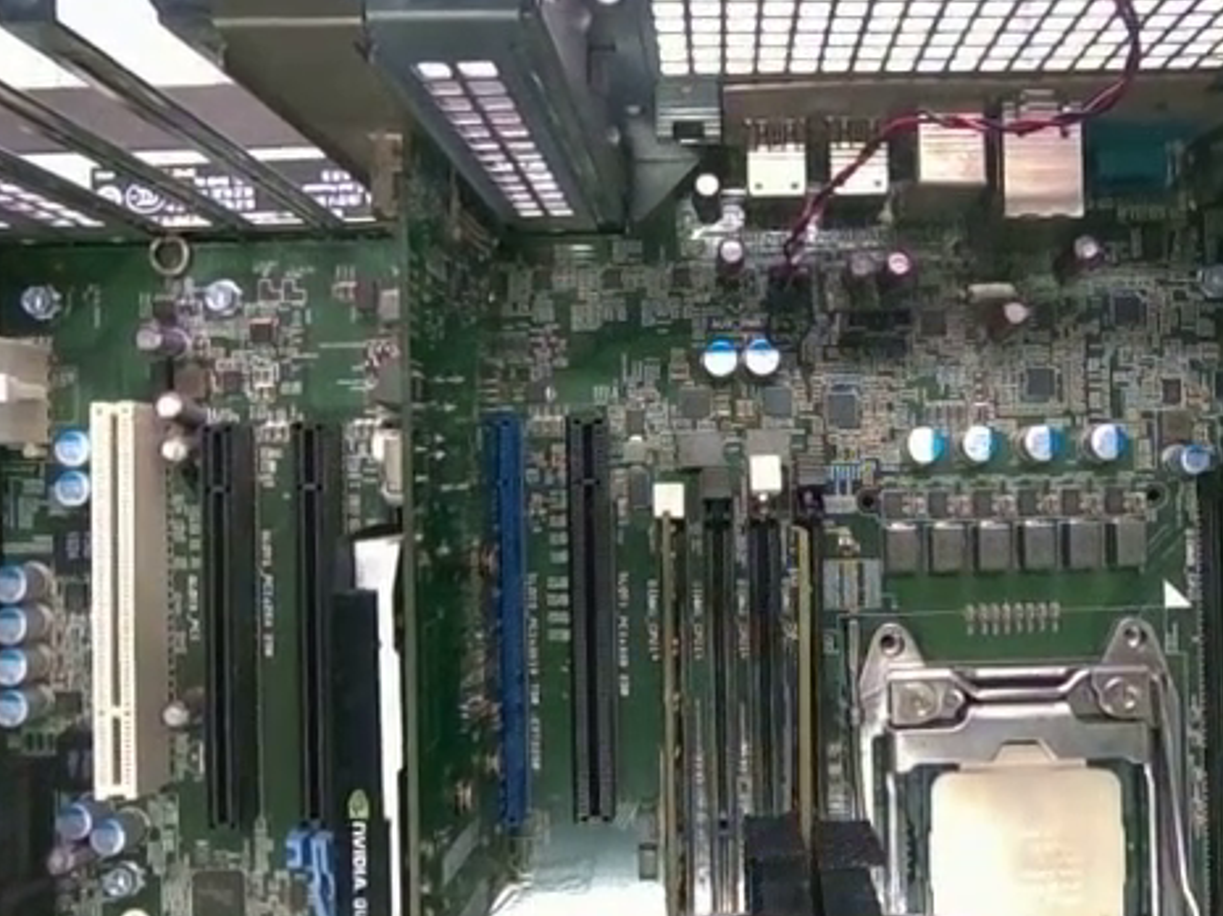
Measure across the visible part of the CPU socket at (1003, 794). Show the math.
True size ≈ 7.4 cm
Endpoints: (867, 796), (1188, 793)
Apparent size = √((1188 - 867)² + (796 - 793)²) = 321 px
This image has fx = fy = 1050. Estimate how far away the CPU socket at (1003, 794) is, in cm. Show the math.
Depth = focal length · true size / apparent size = 1050 · 7.4 / 321 = 24.2 cm
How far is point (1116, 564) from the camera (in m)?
0.235
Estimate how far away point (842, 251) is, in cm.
23.9
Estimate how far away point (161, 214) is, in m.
0.222
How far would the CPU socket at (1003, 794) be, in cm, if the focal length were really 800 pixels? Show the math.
Depth = focal length · true size / apparent size = 800 · 7.4 / 321 = 18.4 cm
